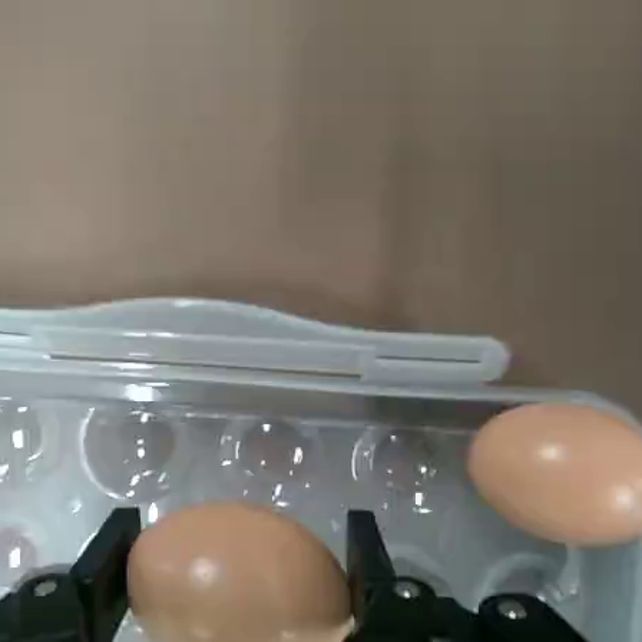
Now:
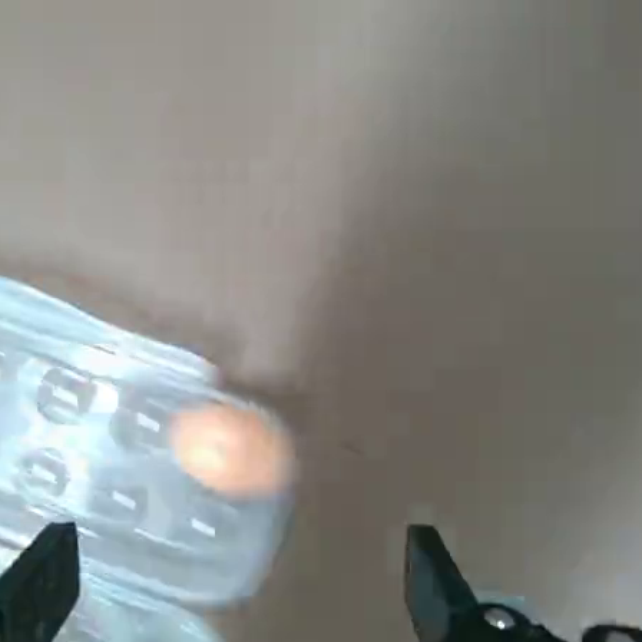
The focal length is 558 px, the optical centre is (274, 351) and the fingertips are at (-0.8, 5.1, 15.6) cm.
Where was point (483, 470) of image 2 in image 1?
out of view
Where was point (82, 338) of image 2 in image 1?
[287, 365]
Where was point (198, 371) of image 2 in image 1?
[483, 365]
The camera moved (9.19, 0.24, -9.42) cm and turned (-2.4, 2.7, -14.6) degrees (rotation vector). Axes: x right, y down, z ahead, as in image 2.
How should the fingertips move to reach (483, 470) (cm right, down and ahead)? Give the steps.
Match in image 1: out of view, so can't triangulate
Depth by eye ≈ 29.5 cm
Right of the camera = (x - centre x) * depth / focal length = (483 - 274) * 29.5 / 558 = 11.0 cm
Down from the camera = (y - centre y) * depth / focal length = (470 - 351) * 29.5 / 558 = 6.3 cm
From the fingertips = (right, down, depth) - fingertips = (11.0, 6.3, 29.5) - (-0.8, 5.1, 15.6) = (11.8, 1.2, 13.9) cm
Is that point where the fingertips would close? no
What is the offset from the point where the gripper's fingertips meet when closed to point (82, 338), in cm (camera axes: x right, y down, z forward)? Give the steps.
Match in image 1: (287, 365)
Lens distortion: small
Without the rotation = (287, 365) rotated by (2.4, -2.7, 14.6) degrees = (260, 341)
Shift in x = 260 - 82 = 178 px
Pixels from centre = 260 - 274 = -14 px
Depth = (focal length * move right - pixels from centre * move ahead) / shift = (558 * 9.19 - (-14) * (-9.42)) / 178 = (5128.02 - 131.88) / 178 = 4996.14 / 178 = 28.1 cm
Right of the camera = (x - centre x) * depth / focal length = (82 - 274) * 28.1 / 558 = -9.7 cm
Down from the camera = (y - centre y) * depth / focal length = (338 - 351) * 28.1 / 558 = -0.7 cm
From the fingertips = (right, down, depth) - fingertips = (-9.7, -0.7, 28.1) - (-0.8, 5.1, 15.6) = (-8.9, -5.8, 12.5) cm
Is that point where the fingertips would close? no
